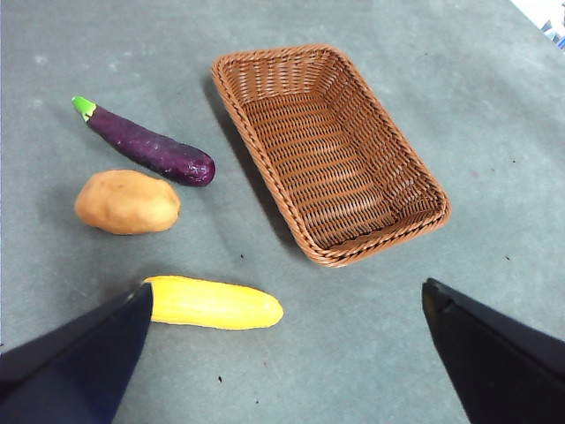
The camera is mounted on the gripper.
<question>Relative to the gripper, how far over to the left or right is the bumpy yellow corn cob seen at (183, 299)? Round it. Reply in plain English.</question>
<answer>Close to 9 cm to the left.</answer>
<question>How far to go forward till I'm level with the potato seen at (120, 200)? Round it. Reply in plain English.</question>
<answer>Around 23 cm to go.</answer>
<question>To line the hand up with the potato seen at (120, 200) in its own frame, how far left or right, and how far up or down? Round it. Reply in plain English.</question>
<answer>Move the gripper 15 cm to the left and 5 cm down.</answer>
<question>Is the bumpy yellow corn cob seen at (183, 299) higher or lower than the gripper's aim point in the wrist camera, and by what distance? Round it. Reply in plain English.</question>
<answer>12 cm down in the wrist view.</answer>
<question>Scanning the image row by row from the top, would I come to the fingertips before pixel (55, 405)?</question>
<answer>Yes.</answer>
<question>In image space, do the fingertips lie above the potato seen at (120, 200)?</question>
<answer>No.</answer>
